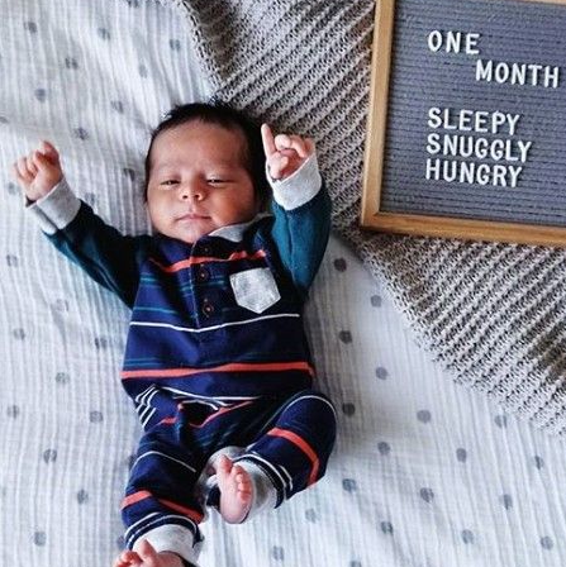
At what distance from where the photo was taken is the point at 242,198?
1.11 m

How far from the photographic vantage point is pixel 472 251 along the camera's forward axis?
116cm

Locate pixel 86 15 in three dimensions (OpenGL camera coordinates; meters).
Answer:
(-0.23, 0.31, -1.20)

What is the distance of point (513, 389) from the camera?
1099 millimetres

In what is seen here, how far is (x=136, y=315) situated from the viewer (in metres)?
1.10

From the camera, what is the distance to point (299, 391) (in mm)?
1079

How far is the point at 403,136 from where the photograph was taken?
118 centimetres

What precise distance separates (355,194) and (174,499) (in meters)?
0.39

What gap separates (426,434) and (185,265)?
31 centimetres

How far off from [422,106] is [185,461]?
1.56ft

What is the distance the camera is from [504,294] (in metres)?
1.13

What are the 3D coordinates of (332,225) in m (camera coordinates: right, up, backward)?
(0.06, 0.06, -1.17)

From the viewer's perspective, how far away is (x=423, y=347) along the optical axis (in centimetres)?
112

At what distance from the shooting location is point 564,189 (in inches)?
45.9

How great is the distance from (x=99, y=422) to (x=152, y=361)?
0.09m

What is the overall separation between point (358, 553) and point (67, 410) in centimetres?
33

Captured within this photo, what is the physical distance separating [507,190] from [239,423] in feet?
1.32

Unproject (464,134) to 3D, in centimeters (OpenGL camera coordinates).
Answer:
(21, 17, -117)
